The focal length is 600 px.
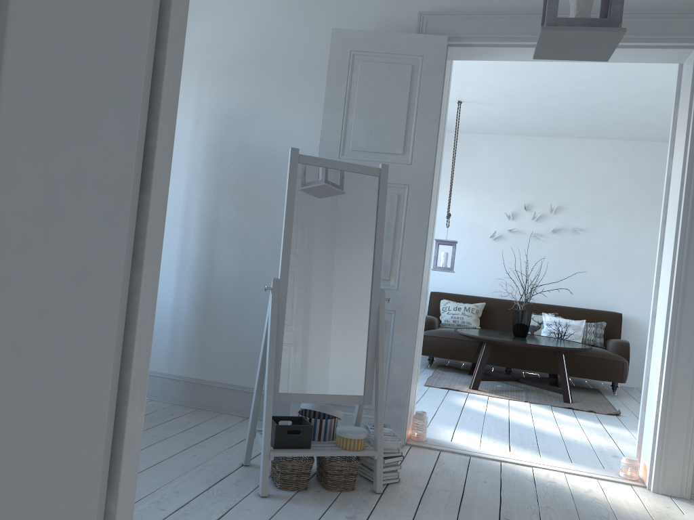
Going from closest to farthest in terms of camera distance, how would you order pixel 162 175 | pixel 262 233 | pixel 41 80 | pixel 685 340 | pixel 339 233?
1. pixel 41 80
2. pixel 162 175
3. pixel 339 233
4. pixel 685 340
5. pixel 262 233

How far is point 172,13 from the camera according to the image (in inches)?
31.7

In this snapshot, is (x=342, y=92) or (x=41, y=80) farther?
(x=342, y=92)

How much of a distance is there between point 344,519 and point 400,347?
4.02 ft

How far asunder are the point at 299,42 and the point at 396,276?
1.58 meters

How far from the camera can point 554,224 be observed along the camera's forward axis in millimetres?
7083

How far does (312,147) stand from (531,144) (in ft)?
14.2

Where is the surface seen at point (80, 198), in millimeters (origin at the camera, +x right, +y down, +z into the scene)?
(-296, -81, 668)

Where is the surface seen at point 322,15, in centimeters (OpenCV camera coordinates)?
(-15, -157, 368)

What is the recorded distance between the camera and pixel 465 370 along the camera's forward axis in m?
6.75

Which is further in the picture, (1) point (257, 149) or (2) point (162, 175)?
(1) point (257, 149)

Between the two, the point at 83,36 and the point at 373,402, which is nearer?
the point at 83,36

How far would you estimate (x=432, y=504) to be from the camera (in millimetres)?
2584

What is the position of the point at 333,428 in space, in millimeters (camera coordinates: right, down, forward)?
(-61, 732, 2782)

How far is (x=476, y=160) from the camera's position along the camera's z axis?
24.1ft

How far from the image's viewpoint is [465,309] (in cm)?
688

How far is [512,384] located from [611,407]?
1.01 meters

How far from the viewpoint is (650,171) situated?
6.83 meters

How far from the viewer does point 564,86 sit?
5355 millimetres

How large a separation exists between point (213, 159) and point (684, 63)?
2.80 meters

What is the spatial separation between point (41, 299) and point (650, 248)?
724cm

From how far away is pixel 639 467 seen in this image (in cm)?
339

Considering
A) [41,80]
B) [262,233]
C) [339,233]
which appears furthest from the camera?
[262,233]
